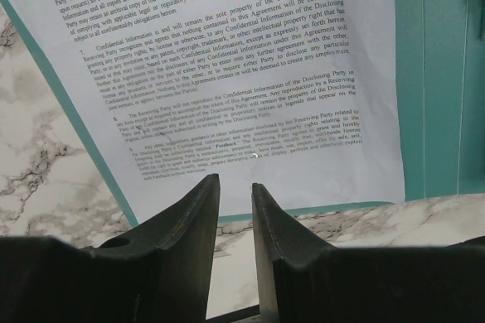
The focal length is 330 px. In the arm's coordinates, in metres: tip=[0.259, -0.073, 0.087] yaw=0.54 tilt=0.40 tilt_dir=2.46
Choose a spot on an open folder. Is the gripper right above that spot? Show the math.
Open folder: pixel (448, 94)
Going straight down, the gripper lands at: (249, 122)
Offset right in the image ~ 0.115 m
Offset up in the image ~ 0.025 m
Image right, in the arm's axes = (cos(yaw), sin(yaw)) = (cos(0.54), sin(0.54)) = (0.858, 0.514)
Image up, in the arm's axes = (-sin(yaw), cos(yaw)) = (-0.514, 0.858)
Move = offset right * image right + offset up * image up = 0.115 * (0.858, 0.514) + 0.025 * (-0.514, 0.858) = (0.086, 0.081) m
Goal = tip + move = (0.259, -0.073) + (0.086, 0.081) = (0.345, 0.008) m
Distance to move = sqrt(0.086**2 + 0.081**2) = 0.118 m
Lined up (within 0.02 m)? 0.118 >= 0.02, so no
